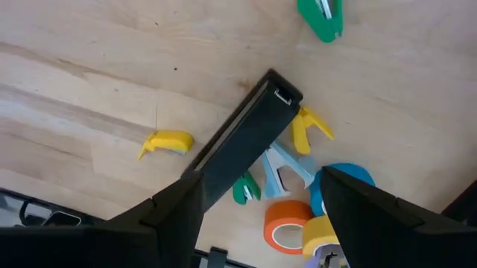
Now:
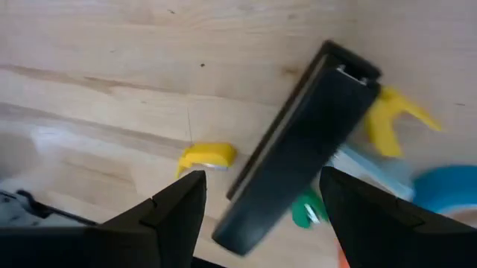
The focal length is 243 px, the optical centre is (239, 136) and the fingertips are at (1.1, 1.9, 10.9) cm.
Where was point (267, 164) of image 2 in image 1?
[220, 154]
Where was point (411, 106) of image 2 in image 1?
[318, 121]
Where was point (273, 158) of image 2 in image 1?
[225, 150]
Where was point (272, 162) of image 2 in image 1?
[224, 153]
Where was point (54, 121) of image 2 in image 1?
[12, 95]
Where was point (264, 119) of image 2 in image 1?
[219, 117]
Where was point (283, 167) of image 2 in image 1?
[232, 154]
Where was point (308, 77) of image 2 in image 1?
[255, 92]
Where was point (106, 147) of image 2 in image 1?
[68, 126]
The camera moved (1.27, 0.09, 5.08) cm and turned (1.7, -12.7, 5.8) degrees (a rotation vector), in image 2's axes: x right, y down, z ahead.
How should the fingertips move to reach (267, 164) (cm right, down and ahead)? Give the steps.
Match in image 1: (220, 154)
Lens distortion: small
Without the rotation = (220, 154) rotated by (-1.7, 12.7, -5.8) degrees = (276, 161)
Shift in x = 276 - 267 = 9 px, too small to triangulate
Depth by eye ≈ 13.5 cm
Right of the camera = (x - centre x) × depth / focal length = (267 - 239) × 13.5 / 243 = 1.6 cm
Down from the camera = (y - centre y) × depth / focal length = (164 - 136) × 13.5 / 243 = 1.6 cm
Offset = (right, down, depth) - fingertips = (1.6, 1.6, 13.5) - (1.1, 1.9, 10.9) = (0.5, -0.3, 2.6) cm
If I closed now, would that point be between the fingertips? no
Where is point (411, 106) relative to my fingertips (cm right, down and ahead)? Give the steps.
Match in image 1: (318, 121)
Lens distortion: small
Without the rotation = (318, 121) rotated by (-1.7, 12.7, -5.8) degrees = (381, 115)
Shift in x = 381 - 411 = -30 px
Pixels from centre = 381 - 239 = 142 px
Depth = (focal length × move right - pixels from centre × move ahead) / shift = (243 × 1.27 - 142 × 5.08) / (-30) = (308.61 - 721.36) / (-30) = -412.75 / (-30) = 13.8 cm
Right of the camera = (x - centre x) × depth / focal length = (411 - 239) × 13.8 / 243 = 9.8 cm
Down from the camera = (y - centre y) × depth / focal length = (106 - 136) × 13.8 / 243 = -1.7 cm
Offset = (right, down, depth) - fingertips = (9.8, -1.7, 13.8) - (1.1, 1.9, 10.9) = (8.7, -3.6, 2.9) cm
If I closed now, would that point be between the fingertips? no
